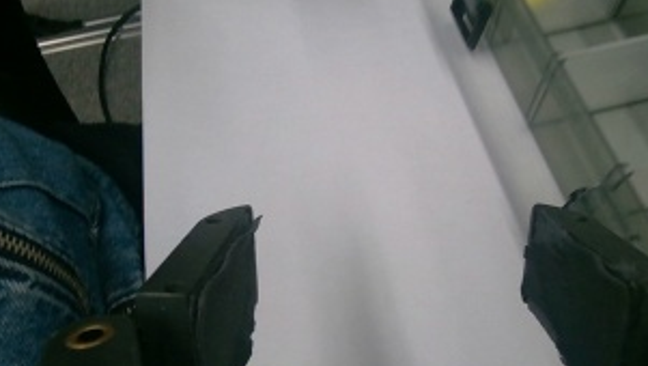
[request] Which of pixel 392,283 and pixel 35,147 is at the greater distance from the camera?
[reply] Pixel 35,147 is further away.
[request] So how far away from us is pixel 39,280 in this picture (millimeters)? No need to be exact.
[reply] Approximately 167 mm.
[request] camera to pixel 85,326 distance pls
In millimeters, please. No need to be exact.
[reply] Around 68 mm.
